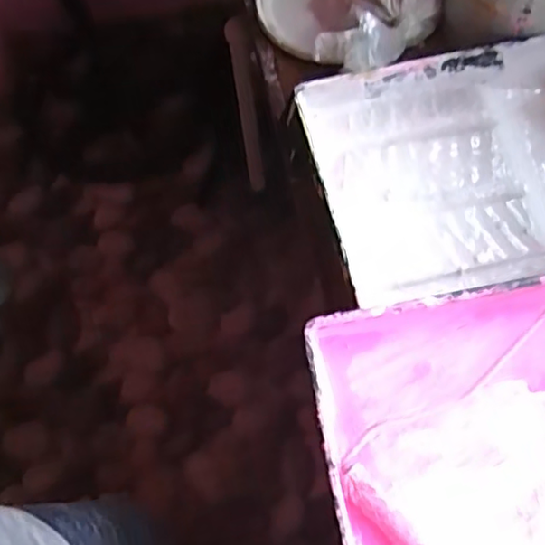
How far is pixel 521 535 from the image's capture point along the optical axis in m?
0.48

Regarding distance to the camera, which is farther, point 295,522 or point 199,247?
point 199,247

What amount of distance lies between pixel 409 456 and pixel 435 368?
73 millimetres

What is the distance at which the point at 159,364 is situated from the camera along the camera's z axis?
1403 mm

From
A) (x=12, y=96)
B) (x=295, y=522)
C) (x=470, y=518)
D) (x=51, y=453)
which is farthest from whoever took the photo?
(x=12, y=96)

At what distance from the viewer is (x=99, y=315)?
146.2 centimetres

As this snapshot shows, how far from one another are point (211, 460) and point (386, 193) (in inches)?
32.37

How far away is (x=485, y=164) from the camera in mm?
639

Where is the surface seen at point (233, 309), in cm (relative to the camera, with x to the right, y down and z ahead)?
(-8.4, 8.3, 144.4)

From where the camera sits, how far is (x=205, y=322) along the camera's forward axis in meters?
1.44

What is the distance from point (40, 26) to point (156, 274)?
60.6 cm

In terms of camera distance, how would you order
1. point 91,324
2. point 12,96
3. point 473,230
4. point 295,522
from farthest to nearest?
point 12,96 > point 91,324 > point 295,522 > point 473,230

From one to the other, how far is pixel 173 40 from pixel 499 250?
1.16 metres

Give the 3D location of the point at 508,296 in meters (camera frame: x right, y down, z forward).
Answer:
(0.199, 0.021, 0.517)

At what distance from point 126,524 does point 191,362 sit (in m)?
0.70

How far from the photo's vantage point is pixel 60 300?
1.48 meters

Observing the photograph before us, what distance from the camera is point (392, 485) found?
0.49 metres

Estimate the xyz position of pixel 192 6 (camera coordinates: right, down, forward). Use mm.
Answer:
(-180, -611, 1473)

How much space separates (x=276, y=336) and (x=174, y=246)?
33.4 centimetres

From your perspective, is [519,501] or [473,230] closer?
[519,501]

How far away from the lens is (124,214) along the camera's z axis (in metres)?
1.55

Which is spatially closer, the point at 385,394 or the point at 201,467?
the point at 385,394

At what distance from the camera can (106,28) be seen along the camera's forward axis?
1.50 meters
